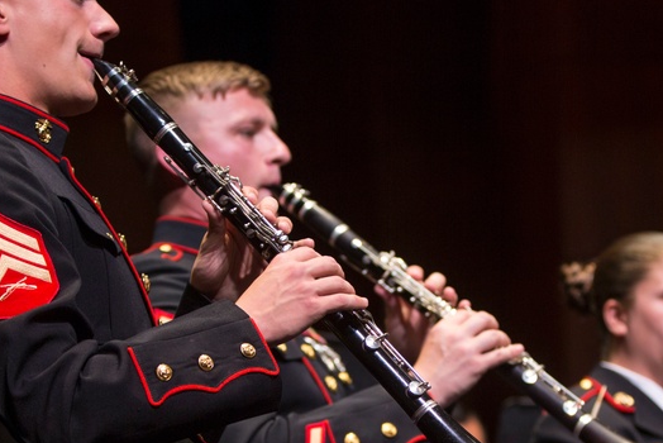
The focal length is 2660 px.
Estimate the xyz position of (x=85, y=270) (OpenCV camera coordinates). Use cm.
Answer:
(-32, 6, 353)

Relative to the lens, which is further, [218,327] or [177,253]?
[177,253]

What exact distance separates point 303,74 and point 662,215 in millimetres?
2301

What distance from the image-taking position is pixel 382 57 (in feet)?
45.5

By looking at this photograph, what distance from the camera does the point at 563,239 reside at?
13.0m

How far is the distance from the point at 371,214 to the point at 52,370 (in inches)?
429

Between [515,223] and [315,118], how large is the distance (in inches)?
50.6

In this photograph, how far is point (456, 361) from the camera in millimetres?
4354

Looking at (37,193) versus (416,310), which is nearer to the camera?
(37,193)

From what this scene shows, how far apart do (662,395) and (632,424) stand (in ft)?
0.88

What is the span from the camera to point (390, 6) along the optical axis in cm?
1391

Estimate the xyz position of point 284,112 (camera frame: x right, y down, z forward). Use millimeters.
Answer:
(-256, -592, 14448)

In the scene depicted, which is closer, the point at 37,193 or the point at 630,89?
the point at 37,193

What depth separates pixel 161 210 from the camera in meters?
5.74

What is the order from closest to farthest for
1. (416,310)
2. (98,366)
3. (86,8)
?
(98,366), (86,8), (416,310)

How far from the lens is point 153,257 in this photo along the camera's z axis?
5.23m

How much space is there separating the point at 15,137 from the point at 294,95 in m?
10.9

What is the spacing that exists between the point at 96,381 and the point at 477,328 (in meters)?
1.45

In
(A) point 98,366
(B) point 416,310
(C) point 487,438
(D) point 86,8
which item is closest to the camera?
(A) point 98,366

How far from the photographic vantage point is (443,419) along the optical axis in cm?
375

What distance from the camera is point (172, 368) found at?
320 centimetres

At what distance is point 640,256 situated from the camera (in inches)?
265

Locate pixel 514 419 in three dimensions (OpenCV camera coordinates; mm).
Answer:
(502, 544, 7291)
